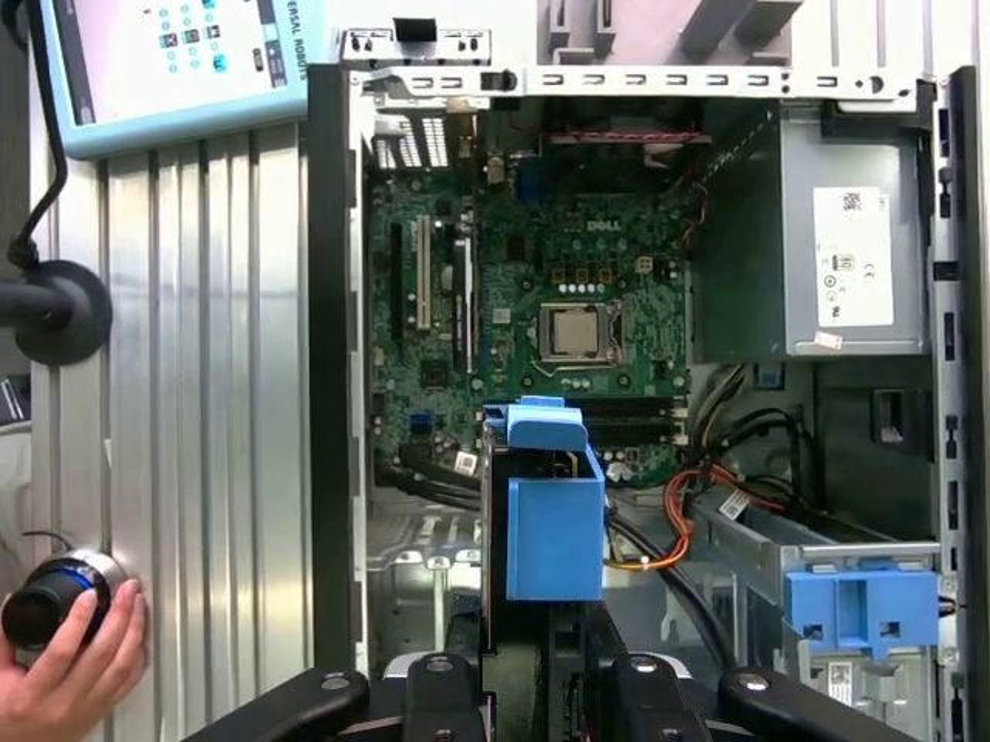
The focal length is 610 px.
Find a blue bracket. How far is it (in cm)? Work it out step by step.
Pixel: (554, 513)
Edges: (508, 505), (603, 494)
Size in the image = sqrt((603 - 508)^2 + (505 - 494)^2) = 96 px
Real size: about 1.9 cm
Depth = focal length * real size / size in the image = 610 * 1.9 / 96 = 12.1 cm
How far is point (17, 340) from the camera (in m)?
0.469
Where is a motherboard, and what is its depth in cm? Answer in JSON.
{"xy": [511, 292], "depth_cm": 47.3}
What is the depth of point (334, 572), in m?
0.312
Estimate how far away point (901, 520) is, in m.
0.385
